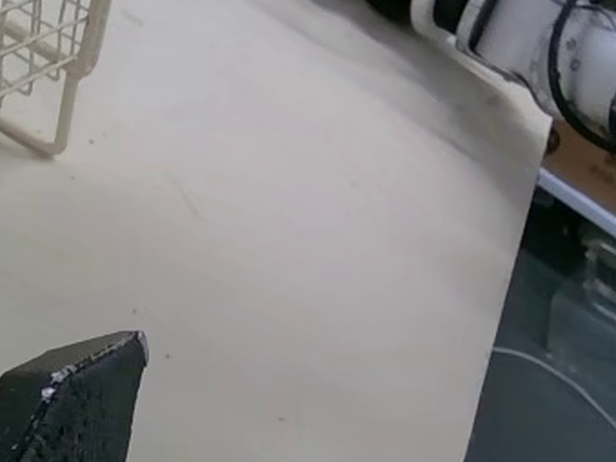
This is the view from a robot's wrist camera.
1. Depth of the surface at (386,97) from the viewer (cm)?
Its depth is about 38.7 centimeters.
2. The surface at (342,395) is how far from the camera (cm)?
Looks like 22.6 centimeters.
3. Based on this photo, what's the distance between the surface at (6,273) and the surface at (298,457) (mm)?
I'd say 99 millimeters.
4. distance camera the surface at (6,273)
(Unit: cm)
The surface at (6,273) sits about 20.8 centimeters away.
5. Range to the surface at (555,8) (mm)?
I'd say 393 millimeters.
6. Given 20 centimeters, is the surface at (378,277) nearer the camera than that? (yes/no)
no
